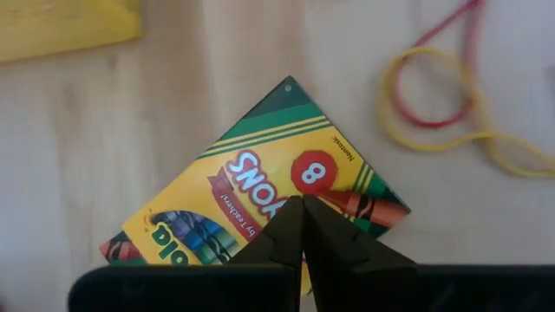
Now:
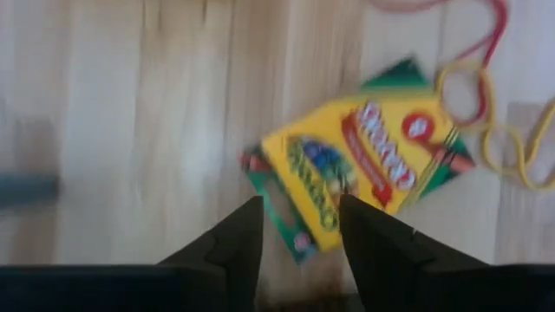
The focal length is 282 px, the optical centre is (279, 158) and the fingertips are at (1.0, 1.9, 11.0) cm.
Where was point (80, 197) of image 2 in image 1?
[23, 307]
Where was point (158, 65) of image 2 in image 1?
[77, 146]
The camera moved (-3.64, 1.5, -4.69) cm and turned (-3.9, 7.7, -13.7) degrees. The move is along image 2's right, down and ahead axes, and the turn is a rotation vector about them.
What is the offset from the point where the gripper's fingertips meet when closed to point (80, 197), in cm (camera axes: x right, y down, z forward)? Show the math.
In image 1: (23, 307)
Lens distortion: small
With the camera's turn undone = (23, 307) rotated by (3.9, -7.7, 13.7) degrees = (-78, 228)
Disparity in x = -78 - 80 = -158 px
Pixels from centre = -78 - 279 = -357 px
Depth = (focal length · move right - pixels from centre · move ahead) / disparity = (282 · (-3.64) - (-357) · (-4.69)) / (-158) = (-1026.48 - 1674.33) / (-158) = -2700.81 / (-158) = 17.1 cm
Right of the camera = (x - centre x) · depth / focal length = (80 - 279) · 17.1 / 282 = -12.1 cm
Down from the camera = (y - centre y) · depth / focal length = (197 - 158) · 17.1 / 282 = 2.4 cm
From the fingertips = (right, down, depth) - fingertips = (-12.1, 2.4, 17.1) - (1.0, 1.9, 11.0) = (-13.1, 0.5, 6.1) cm
Between the fingers? no
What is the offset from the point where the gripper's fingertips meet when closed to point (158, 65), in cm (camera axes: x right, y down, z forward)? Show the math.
In image 1: (77, 146)
Lens distortion: small
With the camera's turn undone = (77, 146) rotated by (3.9, -7.7, 13.7) degrees = (23, 66)
Disparity in x = 23 - 158 = -135 px
Pixels from centre = 23 - 279 = -256 px
Depth = (focal length · move right - pixels from centre · move ahead) / disparity = (282 · (-3.64) - (-256) · (-4.69)) / (-135) = (-1026.48 - 1200.64) / (-135) = -2227.12 / (-135) = 16.5 cm
Right of the camera = (x - centre x) · depth / focal length = (158 - 279) · 16.5 / 282 = -7.1 cm
Down from the camera = (y - centre y) · depth / focal length = (65 - 158) · 16.5 / 282 = -5.4 cm
From the fingertips = (right, down, depth) - fingertips = (-7.1, -5.4, 16.5) - (1.0, 1.9, 11.0) = (-8.1, -7.3, 5.5) cm
Between the fingers? no
